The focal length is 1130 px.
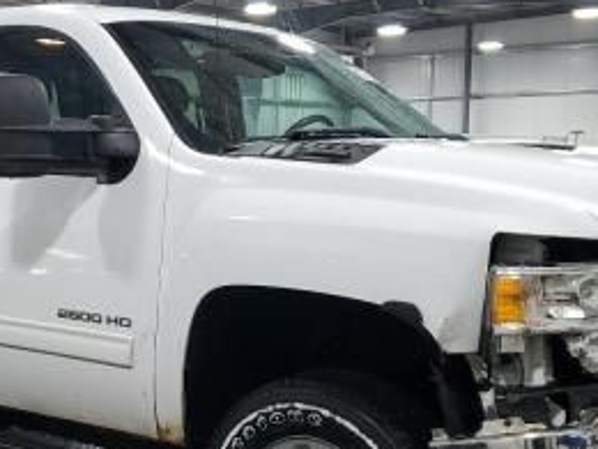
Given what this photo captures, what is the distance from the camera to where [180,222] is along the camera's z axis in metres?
3.36

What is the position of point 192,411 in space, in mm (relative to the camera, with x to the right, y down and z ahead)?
(-327, 569, 3406)

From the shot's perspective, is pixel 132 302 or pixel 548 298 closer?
pixel 548 298

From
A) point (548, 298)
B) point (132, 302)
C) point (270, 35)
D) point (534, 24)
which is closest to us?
point (548, 298)

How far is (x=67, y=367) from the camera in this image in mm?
3616

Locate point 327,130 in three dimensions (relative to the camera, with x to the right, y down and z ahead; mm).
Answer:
(95, -320, 3953)

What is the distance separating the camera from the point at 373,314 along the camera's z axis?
309 cm

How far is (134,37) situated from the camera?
3.90m

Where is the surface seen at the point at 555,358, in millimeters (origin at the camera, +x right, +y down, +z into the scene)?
(634, 334, 2839)

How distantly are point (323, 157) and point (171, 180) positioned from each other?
468mm

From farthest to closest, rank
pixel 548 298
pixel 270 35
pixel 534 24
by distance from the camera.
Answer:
pixel 534 24, pixel 270 35, pixel 548 298

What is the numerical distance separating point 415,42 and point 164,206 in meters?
26.1

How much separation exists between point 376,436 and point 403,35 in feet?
87.4

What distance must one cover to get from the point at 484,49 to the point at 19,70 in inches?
966

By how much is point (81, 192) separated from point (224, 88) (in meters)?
0.64

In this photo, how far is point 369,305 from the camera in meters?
2.99

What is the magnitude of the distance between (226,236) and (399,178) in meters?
0.53

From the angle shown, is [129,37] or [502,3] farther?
[502,3]

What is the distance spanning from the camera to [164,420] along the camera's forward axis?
3422mm

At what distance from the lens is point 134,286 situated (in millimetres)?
3444

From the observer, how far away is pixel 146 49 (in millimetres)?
3867

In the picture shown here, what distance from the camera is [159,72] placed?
3778 mm
